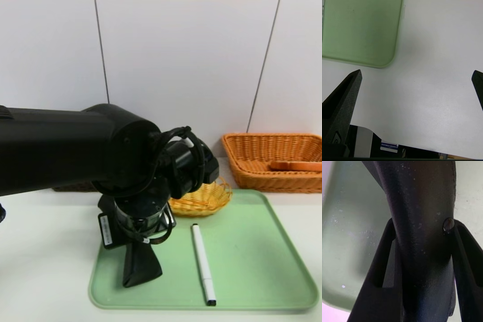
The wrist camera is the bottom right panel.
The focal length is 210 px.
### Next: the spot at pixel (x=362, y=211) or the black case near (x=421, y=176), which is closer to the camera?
the black case near (x=421, y=176)

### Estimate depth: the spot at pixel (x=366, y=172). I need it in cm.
16.5 centimetres

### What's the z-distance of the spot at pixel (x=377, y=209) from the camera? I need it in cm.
17.4 centimetres

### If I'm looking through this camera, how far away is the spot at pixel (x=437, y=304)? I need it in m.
0.117 metres

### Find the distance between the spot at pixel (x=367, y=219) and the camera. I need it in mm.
176 millimetres

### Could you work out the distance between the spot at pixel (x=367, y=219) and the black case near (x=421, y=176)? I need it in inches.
4.1 inches

